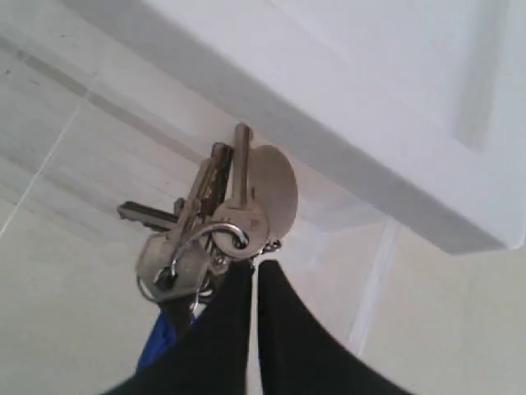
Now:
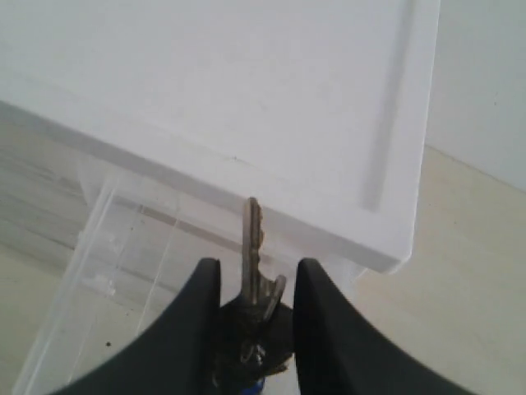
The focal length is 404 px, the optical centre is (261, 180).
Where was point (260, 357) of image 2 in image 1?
moved
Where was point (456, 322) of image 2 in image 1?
[419, 252]
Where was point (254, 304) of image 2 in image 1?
moved
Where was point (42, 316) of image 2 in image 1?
out of view
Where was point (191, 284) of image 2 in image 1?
on the gripper
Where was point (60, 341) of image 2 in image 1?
out of view
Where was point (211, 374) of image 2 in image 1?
on the gripper
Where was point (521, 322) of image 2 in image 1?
[477, 258]
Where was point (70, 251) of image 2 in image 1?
out of view
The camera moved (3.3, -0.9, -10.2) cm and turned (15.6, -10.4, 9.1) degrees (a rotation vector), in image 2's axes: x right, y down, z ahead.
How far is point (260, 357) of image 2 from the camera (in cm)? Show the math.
In image 1: it moved, so can't triangulate
Depth by eye ≈ 11.2 cm
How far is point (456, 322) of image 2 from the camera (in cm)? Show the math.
In image 1: (419, 252)
Lens distortion: small
With the camera's turn undone = (419, 252) rotated by (-15.6, 10.4, -9.1) degrees = (552, 350)
Parallax in x = 552 - 456 = 96 px
Pixels from centre = 552 - 261 = 291 px
Depth = (focal length · move right - pixels from centre · move ahead) / parallax = (404 · 3.3 - 291 · (-10.2)) / 96 = (1333.2 - (-2968.2)) / 96 = 4301.4 / 96 = 44.8 cm
